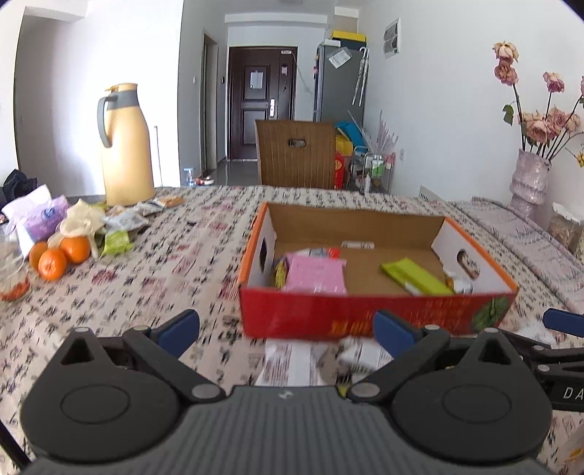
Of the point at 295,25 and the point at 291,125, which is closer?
the point at 291,125

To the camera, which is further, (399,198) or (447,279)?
(399,198)

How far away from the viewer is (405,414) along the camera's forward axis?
0.155 feet

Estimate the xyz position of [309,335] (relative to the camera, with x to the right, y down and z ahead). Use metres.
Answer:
(0.022, 0.090, 0.261)

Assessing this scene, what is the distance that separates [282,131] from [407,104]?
3.783 feet

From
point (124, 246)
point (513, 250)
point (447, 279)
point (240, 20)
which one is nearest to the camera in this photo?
point (447, 279)

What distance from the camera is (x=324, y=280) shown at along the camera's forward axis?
0.919 feet

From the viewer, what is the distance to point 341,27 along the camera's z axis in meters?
2.774

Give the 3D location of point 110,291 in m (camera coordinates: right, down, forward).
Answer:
(-0.242, 0.064, 0.313)

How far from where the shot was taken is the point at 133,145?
54.3 centimetres

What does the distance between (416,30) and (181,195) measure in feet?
6.330

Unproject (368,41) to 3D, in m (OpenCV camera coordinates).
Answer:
(0.915, -2.279, 2.346)

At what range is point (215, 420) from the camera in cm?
4.8

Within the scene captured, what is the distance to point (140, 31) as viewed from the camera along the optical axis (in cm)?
184.8

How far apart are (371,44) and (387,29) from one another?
529 millimetres

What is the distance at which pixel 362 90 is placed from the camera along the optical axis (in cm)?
263.8

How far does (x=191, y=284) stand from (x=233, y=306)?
0.072 metres

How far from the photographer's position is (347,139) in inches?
102.61

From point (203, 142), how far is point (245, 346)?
3.627 meters

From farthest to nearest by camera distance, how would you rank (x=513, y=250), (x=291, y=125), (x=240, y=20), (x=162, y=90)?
(x=240, y=20) → (x=162, y=90) → (x=291, y=125) → (x=513, y=250)

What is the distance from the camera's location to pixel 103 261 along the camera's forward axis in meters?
0.373

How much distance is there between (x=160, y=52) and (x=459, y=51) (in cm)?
256.7

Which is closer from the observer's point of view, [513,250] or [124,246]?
[124,246]
